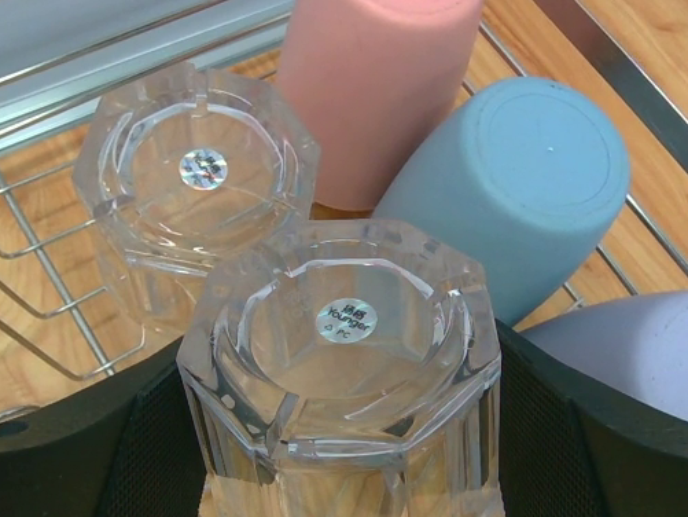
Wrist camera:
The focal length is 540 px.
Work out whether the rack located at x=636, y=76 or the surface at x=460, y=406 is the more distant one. The rack located at x=636, y=76.
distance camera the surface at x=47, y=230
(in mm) 252 mm.
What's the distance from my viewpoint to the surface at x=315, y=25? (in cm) 16.2 cm.
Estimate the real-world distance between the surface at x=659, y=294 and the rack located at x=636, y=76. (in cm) 9.7 cm.
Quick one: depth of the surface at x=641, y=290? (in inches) 11.3 in.
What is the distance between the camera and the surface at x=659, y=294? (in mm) 141 mm.
